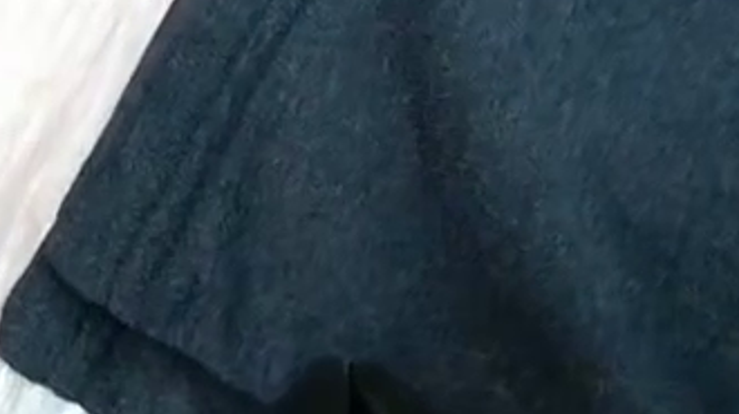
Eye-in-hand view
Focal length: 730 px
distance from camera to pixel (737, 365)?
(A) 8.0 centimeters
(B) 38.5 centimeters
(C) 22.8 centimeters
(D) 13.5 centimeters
(D)
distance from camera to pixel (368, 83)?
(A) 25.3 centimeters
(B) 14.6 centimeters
(B)
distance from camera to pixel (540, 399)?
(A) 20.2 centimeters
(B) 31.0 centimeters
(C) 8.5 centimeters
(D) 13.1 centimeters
(D)
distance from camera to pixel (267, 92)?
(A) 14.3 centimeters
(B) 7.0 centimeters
(A)
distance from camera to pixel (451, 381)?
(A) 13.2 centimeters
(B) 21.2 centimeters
(A)
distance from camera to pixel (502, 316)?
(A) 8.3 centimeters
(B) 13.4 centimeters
(B)
